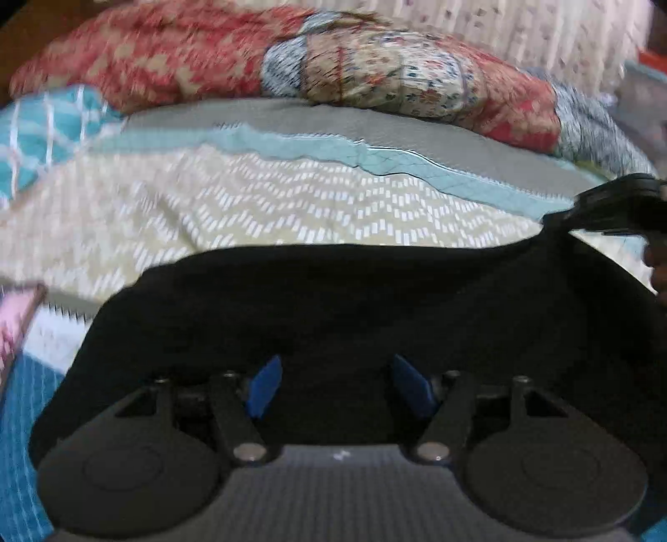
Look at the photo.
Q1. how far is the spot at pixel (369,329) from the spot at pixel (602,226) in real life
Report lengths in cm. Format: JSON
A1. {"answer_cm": 19.3}

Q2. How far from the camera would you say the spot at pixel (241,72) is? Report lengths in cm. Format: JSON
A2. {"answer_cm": 45.3}

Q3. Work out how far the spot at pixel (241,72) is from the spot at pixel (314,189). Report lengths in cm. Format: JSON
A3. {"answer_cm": 38.2}

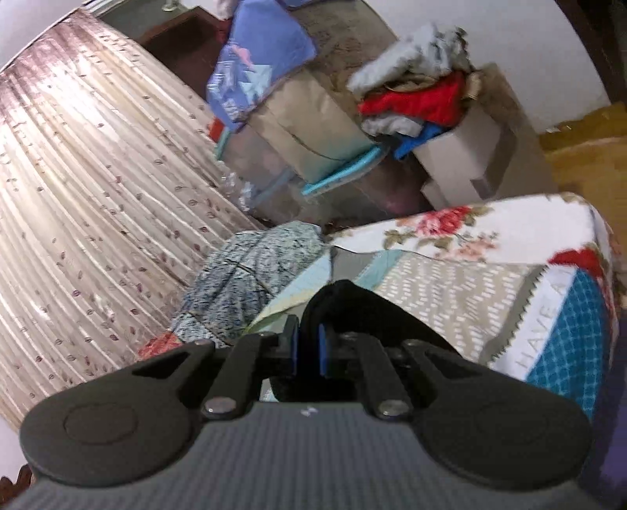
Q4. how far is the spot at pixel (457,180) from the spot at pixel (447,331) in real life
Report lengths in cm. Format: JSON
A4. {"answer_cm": 33.6}

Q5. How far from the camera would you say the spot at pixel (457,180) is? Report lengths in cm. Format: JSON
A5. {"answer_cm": 52.1}

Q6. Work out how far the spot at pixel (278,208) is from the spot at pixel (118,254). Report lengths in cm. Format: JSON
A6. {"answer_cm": 81.4}

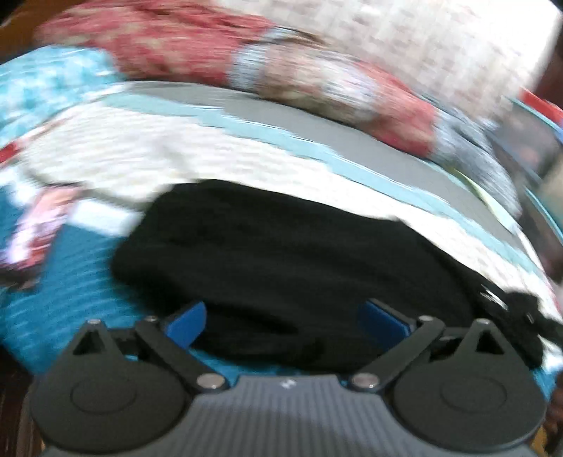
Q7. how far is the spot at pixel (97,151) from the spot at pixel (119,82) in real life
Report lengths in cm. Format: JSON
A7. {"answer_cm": 38.1}

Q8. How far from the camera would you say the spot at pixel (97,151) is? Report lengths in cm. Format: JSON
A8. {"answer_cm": 29.6}

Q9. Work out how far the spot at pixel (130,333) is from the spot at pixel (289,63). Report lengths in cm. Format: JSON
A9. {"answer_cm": 73.5}

